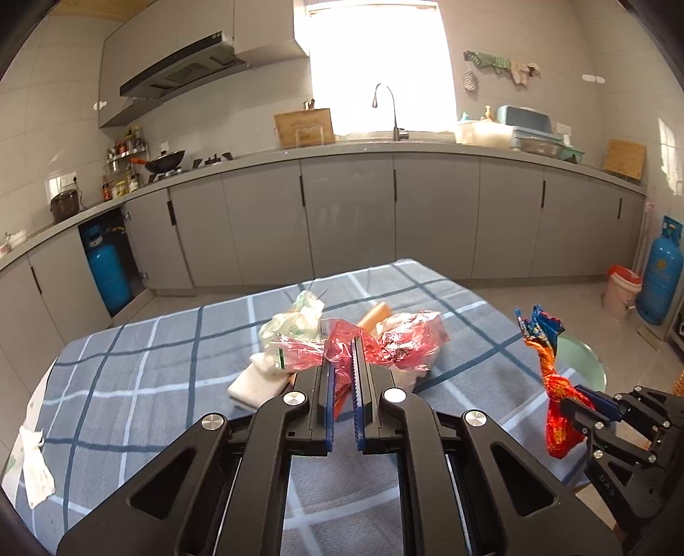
[request] Nearer to camera: the surface at (x=169, y=382), or the counter at pixel (x=271, y=158)?
[reply] the surface at (x=169, y=382)
[request] Please tell me the depth of the surface at (x=230, y=400) as seen from the camera. I need it in meters.
[reply] 0.29 meters
[request] Tell me the distance between the surface at (x=169, y=382) and the counter at pixel (x=271, y=158). I need it in meters.
[reply] 1.09 meters
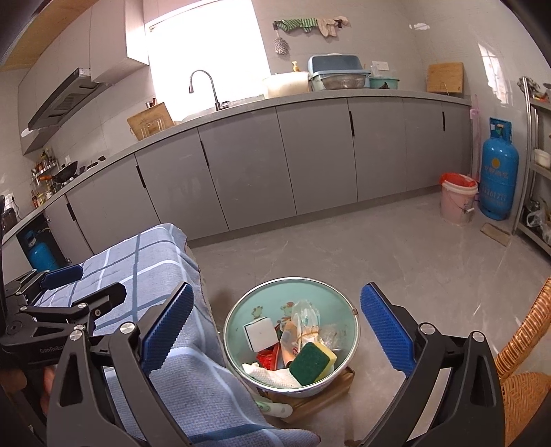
[request] Nearer to camera: the surface at (x=423, y=130), or the low wooden stool at pixel (x=331, y=395)?
[reply] the low wooden stool at pixel (x=331, y=395)
[request] Please tell me the depth of the pink bucket at pixel (x=457, y=203) as seen from the camera. I need it in meters.
[reply] 0.89 meters
[request] Tell me the distance between the green-and-yellow sponge at pixel (x=312, y=362) and the low wooden stool at pixel (x=331, y=395). I need it in meters.
[reply] 0.25 meters
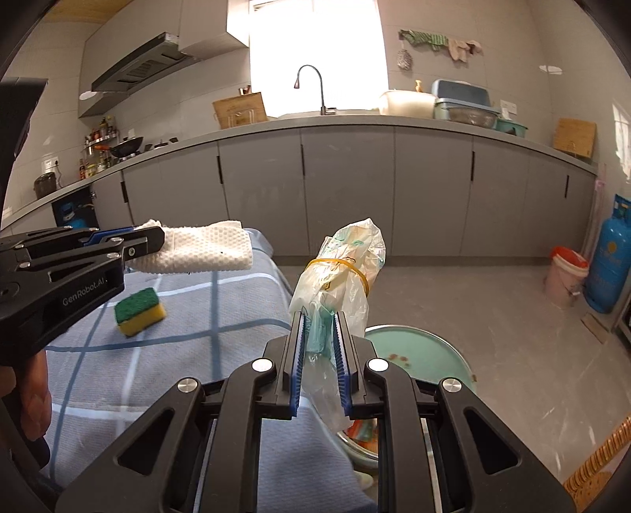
[request] Nearer to camera: the surface at (x=140, y=90), or the pale green bin at pixel (x=418, y=354)?
[reply] the pale green bin at pixel (x=418, y=354)
[request] Please tell me the depth of the blue checked table at pixel (x=196, y=316) as seen from the camera. I need it in meters.
[reply] 0.27 meters
[request] Tell me the distance between the blue checked table at pixel (x=196, y=316) and the pale green bin at pixel (x=418, y=354). I need it in meters.
[reply] 0.34 meters
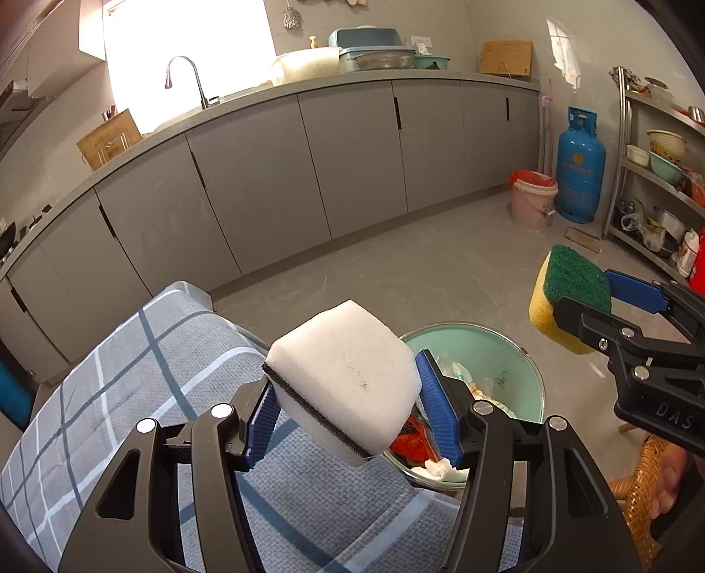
[request] Nearer to camera: the scrub sponge at pixel (x=570, y=291), or the grey-blue checked cloth at pixel (x=146, y=378)?
[reply] the scrub sponge
[request] Please tell me the depth of the white sponge at pixel (x=346, y=378) as seen from the camera. I need it in meters.
[reply] 0.09 meters
[request] Tell me the distance between the grey-blue checked cloth at pixel (x=146, y=378) and the scrub sponge at pixel (x=570, y=291). I need it in meters.
[reply] 0.38 meters
